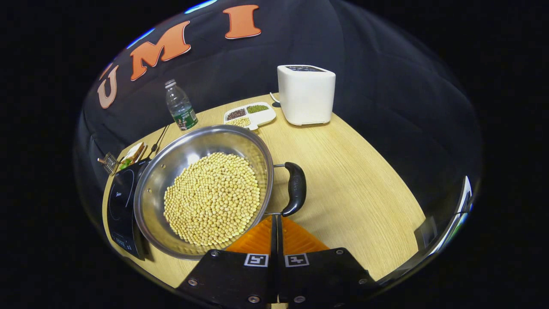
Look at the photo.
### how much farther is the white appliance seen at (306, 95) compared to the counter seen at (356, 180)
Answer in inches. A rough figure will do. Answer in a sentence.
The white appliance seen at (306, 95) sits 2 inches further back.

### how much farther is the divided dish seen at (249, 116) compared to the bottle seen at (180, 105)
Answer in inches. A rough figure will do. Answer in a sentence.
The divided dish seen at (249, 116) sits 5 inches further back.

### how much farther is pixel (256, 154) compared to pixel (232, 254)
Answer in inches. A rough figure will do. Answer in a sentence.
Pixel (256, 154) sits 6 inches further back.

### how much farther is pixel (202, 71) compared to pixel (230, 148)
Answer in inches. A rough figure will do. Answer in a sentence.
Pixel (202, 71) sits 6 inches further back.

